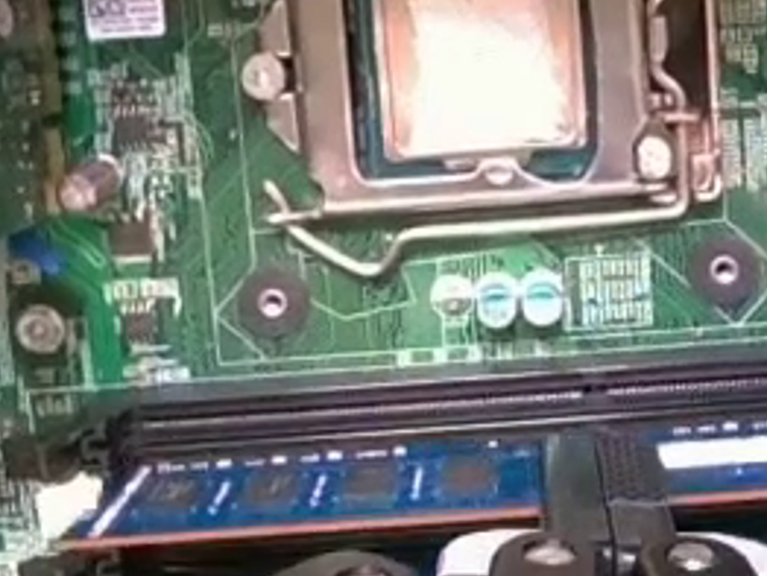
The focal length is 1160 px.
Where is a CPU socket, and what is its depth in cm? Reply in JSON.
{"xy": [472, 68], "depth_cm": 18.4}
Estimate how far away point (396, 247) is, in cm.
18.9
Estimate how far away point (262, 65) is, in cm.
18.6
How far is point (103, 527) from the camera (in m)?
0.169
